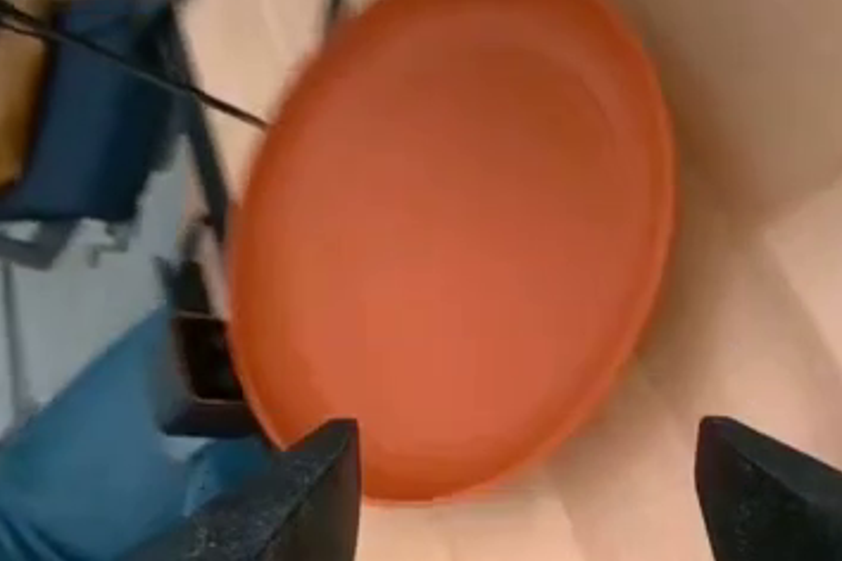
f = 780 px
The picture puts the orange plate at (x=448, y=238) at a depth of 291 millimeters.
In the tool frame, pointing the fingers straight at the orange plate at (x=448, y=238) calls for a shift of 18 millimeters left and 21 millimeters down.
